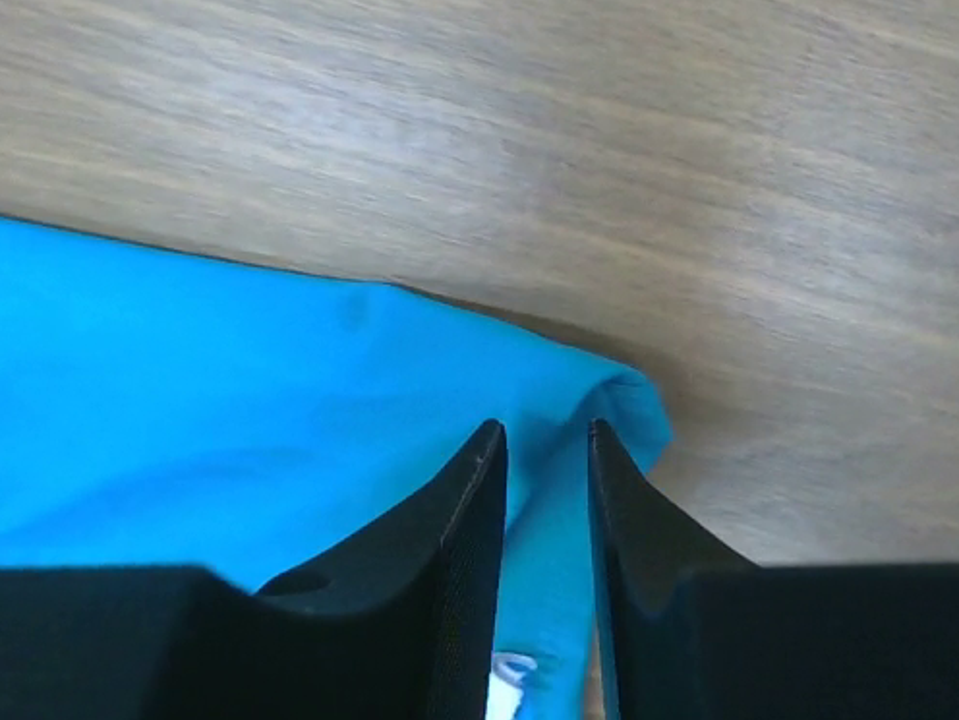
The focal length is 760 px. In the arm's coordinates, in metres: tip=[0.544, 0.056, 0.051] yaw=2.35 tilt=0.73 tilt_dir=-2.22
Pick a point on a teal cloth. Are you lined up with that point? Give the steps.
Teal cloth: at (157, 405)
Going straight down, the gripper lands at: (560, 407)
Gap right in the image ≈ -0.101 m
Gap up in the image ≈ -0.001 m
Image right, in the arm's axes = (cos(yaw), sin(yaw)) = (cos(2.35), sin(2.35)) = (-0.703, 0.711)
Image up, in the arm's axes = (-sin(yaw), cos(yaw)) = (-0.711, -0.703)
Move = gap right * image right + gap up * image up = -0.101 * (-0.703, 0.711) + (-0.001) * (-0.711, -0.703) = (0.072, -0.071) m
New position = tip + move = (0.544, 0.056) + (0.072, -0.071) = (0.616, -0.015) m
Length of the move = sqrt(0.072^2 + (-0.071)^2) = 0.101 m
Lined up (within 0.02 m)? 0.101 >= 0.02, so no
